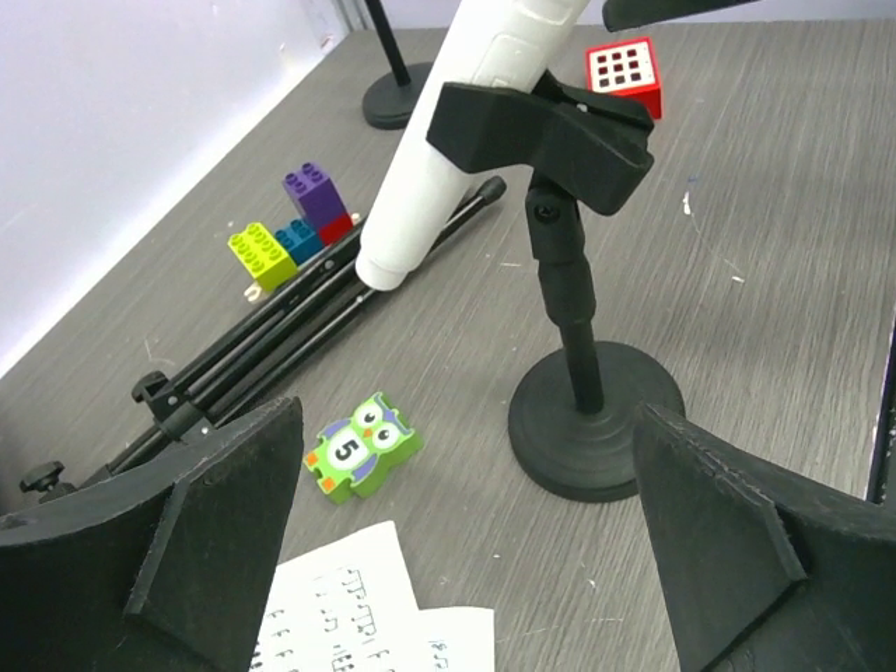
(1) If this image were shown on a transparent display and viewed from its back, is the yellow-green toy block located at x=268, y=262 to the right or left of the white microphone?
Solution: right
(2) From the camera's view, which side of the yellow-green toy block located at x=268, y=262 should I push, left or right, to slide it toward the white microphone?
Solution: left
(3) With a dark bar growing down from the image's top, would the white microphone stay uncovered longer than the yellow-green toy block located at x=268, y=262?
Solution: no
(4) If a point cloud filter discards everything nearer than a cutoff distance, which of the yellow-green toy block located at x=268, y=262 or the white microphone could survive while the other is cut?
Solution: the yellow-green toy block
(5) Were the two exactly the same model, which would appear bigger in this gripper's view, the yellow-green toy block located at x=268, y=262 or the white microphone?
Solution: the white microphone
